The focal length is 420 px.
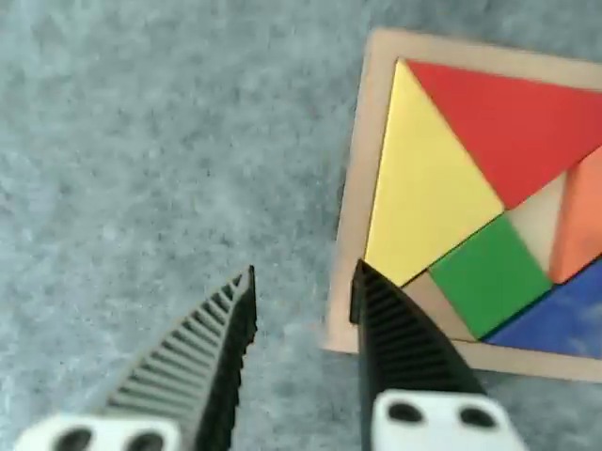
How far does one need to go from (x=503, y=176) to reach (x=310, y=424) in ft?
0.405

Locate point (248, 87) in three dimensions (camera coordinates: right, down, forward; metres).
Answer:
(-0.019, -0.053, 0.161)

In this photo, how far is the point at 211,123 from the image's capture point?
16.2 centimetres

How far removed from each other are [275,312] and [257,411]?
4.1 cm

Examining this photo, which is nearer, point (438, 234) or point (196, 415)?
point (196, 415)

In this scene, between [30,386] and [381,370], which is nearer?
[381,370]

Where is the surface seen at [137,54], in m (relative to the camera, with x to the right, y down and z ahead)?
(-0.059, -0.064, 0.158)

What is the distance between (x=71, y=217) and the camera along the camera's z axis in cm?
16.3

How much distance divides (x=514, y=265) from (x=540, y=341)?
0.033 meters

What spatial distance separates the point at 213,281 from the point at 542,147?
5.28 inches

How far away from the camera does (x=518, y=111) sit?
0.512 feet

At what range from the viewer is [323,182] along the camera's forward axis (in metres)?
0.166

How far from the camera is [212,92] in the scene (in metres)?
0.161

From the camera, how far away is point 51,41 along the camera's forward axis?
0.156 metres

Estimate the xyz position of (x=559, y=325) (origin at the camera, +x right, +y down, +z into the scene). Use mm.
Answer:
(102, 39, 167)

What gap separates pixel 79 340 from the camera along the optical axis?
0.550 feet

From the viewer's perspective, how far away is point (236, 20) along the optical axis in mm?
159

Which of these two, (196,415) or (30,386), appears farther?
(30,386)

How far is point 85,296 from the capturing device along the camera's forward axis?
0.545ft

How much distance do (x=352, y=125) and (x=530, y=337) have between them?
10.8cm
